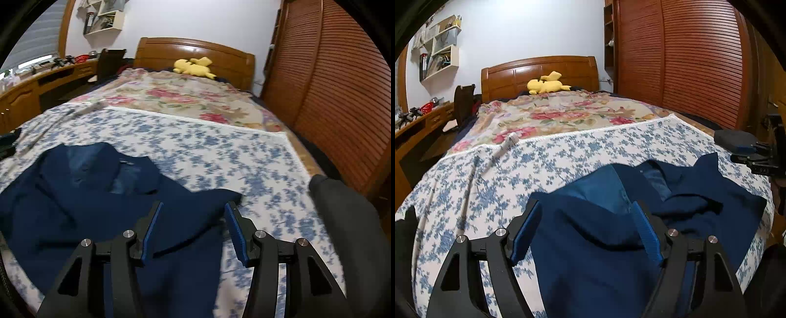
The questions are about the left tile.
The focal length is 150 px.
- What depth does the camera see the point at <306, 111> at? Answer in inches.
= 28.6
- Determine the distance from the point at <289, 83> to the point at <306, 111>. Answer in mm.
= 365
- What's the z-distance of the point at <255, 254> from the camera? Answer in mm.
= 65
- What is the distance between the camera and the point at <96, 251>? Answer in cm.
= 6.1
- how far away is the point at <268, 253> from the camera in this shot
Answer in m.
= 0.061
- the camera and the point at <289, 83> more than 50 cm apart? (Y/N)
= Y
